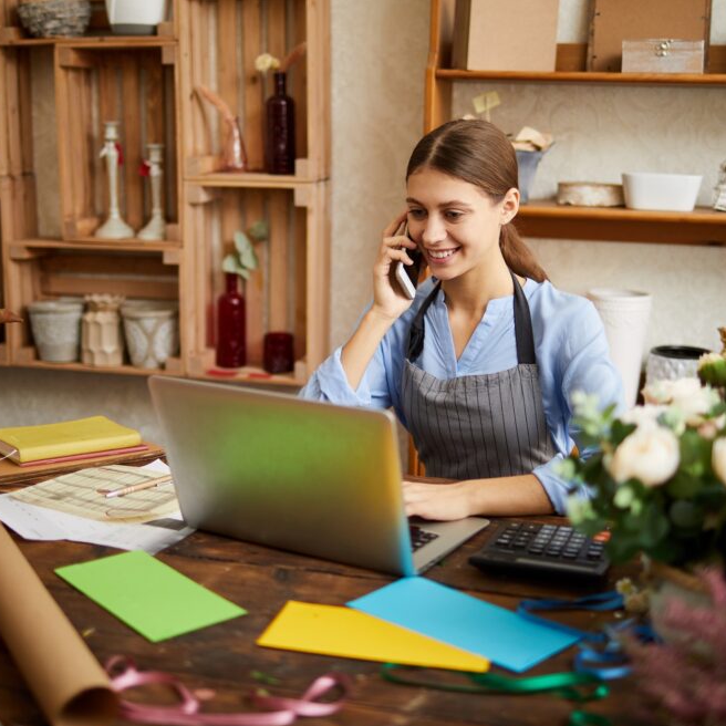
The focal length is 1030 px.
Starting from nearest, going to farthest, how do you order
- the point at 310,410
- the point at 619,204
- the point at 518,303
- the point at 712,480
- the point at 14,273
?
the point at 712,480, the point at 310,410, the point at 518,303, the point at 619,204, the point at 14,273

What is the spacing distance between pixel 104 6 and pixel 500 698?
121 inches

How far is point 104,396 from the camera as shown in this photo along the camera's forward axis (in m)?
3.84

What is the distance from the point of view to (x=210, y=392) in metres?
1.35

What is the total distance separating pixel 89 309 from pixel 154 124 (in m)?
0.67

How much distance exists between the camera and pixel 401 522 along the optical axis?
128 centimetres

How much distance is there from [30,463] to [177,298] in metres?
1.86

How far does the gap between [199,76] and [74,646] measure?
266 centimetres

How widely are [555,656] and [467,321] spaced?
1089 millimetres

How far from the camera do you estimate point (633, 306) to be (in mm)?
3012

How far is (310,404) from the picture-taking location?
127cm

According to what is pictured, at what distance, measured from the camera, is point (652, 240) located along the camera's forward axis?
3.21 meters

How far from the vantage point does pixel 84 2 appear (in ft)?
11.0

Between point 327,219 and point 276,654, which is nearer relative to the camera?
point 276,654

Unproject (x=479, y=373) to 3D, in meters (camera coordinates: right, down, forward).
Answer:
(0.23, 0.02, 2.06)

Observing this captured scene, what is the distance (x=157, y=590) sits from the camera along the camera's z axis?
4.26ft

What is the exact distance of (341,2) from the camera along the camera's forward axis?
3.30 m

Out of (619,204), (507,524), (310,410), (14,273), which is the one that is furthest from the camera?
(14,273)

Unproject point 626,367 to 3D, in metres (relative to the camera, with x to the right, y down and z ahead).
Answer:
(0.77, 0.01, 3.03)

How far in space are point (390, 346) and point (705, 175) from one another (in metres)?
1.47

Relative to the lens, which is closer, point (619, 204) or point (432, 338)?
point (432, 338)

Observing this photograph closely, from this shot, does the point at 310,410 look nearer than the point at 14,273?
Yes

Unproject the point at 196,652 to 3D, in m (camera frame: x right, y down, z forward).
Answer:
(-0.18, 0.32, 1.13)
